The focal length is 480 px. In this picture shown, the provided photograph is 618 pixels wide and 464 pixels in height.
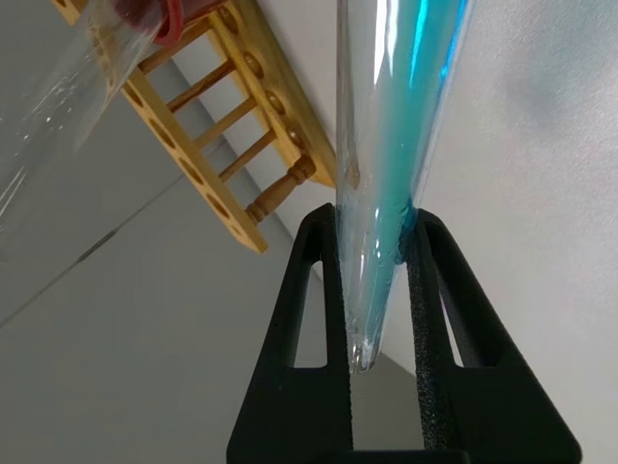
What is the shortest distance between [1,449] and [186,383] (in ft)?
0.648

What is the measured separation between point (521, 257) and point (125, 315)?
43.9 cm

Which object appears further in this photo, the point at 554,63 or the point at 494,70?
the point at 494,70

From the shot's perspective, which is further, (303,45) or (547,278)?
(303,45)

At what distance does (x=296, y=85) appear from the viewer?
0.309m

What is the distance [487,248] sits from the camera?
0.908ft

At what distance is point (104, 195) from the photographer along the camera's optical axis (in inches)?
19.52

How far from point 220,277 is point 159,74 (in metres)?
0.246

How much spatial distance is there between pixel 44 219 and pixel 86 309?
10.8 cm

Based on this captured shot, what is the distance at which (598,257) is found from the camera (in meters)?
0.208

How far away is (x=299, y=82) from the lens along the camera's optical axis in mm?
309

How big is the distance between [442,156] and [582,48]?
103 mm

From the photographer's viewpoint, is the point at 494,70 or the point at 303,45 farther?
the point at 303,45

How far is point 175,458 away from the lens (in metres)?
0.623

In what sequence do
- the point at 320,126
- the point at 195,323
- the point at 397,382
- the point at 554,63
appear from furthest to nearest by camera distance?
1. the point at 397,382
2. the point at 195,323
3. the point at 320,126
4. the point at 554,63

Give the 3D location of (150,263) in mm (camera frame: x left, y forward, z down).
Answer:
(178, 543, 36)

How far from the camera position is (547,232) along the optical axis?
22.4cm

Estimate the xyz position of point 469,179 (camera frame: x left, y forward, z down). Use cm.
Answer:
(-8.4, 24.5, -2.7)

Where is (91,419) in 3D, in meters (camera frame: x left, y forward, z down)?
(0.248, 0.549, 0.214)

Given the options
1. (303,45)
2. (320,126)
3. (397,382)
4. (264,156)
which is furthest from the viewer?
(397,382)

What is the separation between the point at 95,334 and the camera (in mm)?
528

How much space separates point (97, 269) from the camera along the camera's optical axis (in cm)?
51.2

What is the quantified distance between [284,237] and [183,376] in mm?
217
